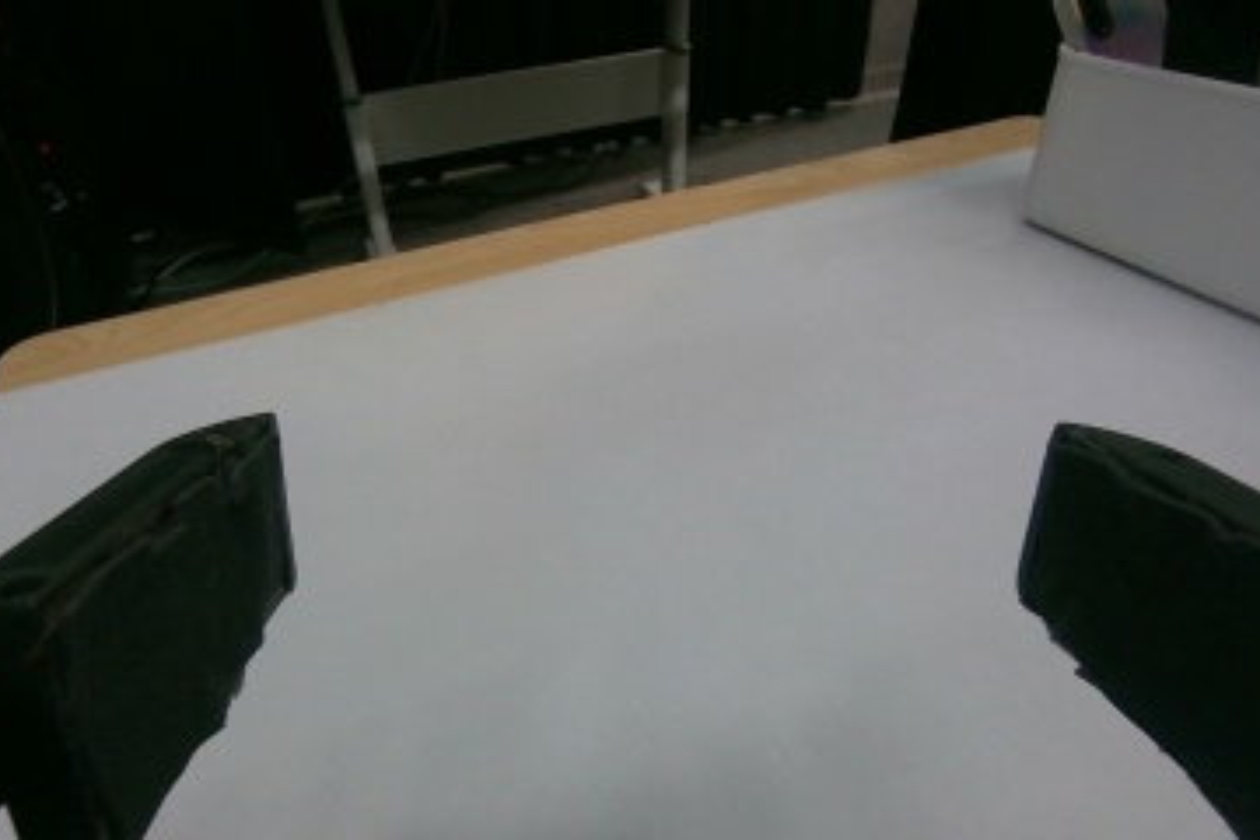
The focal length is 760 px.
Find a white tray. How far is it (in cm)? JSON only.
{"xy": [1174, 194], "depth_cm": 36.4}
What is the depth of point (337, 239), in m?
1.932
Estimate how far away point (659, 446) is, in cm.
30.1
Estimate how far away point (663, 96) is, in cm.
182.1
